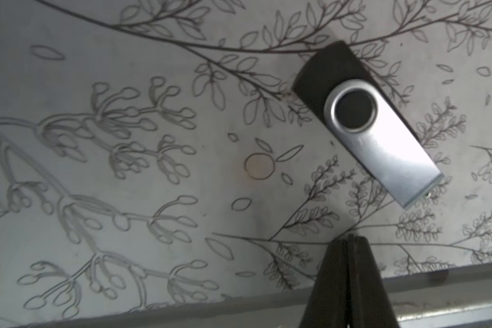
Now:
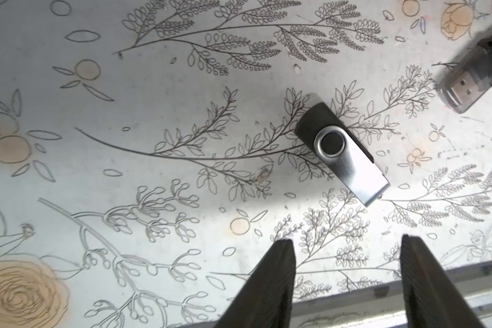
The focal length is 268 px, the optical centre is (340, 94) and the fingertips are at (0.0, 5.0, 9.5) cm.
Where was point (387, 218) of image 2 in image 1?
[476, 175]
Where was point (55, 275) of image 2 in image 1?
out of view
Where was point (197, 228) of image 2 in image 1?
[192, 163]
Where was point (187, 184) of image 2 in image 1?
[176, 88]
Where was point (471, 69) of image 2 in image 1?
out of view
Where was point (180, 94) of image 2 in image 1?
out of view
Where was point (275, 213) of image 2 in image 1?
[315, 151]
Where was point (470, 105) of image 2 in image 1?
out of view
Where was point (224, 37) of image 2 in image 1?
out of view
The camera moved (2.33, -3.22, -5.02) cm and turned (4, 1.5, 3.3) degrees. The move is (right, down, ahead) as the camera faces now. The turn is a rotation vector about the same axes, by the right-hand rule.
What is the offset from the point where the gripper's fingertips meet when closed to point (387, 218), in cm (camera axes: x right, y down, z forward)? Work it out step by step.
Same point in image 1: (476, 175)
Lens distortion: small
Corrected for the turn = (476, 175) rotated by (-4, -1.5, -3.3) degrees = (475, 187)
Shift in x = 475 - 387 = 88 px
Pixels from centre = 475 - 340 = 135 px
Depth = (focal length · move right - pixels from centre · move ahead) / shift = (268 · 2.33 - 135 · (-5.02)) / 88 = (624.44 - (-677.7)) / 88 = 1302.14 / 88 = 14.8 cm
Right of the camera ≈ 2.6 cm
Down from the camera ≈ 6.4 cm
Offset = (right, down, depth) - fingertips = (2.6, 6.4, 14.8) - (0.0, 5.0, 9.5) = (2.6, 1.4, 5.3) cm
If I closed now, would that point be between the fingertips? no
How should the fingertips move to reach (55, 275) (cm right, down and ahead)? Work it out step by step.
Same point in image 1: out of view, so can't triangulate
Estimated depth ≈ 11.7 cm
Right of the camera ≈ -12.5 cm
Down from the camera ≈ 7.4 cm
Offset = (right, down, depth) - fingertips = (-12.5, 7.4, 11.7) - (0.0, 5.0, 9.5) = (-12.5, 2.4, 2.2) cm
If I closed now, would that point be between the fingertips? no
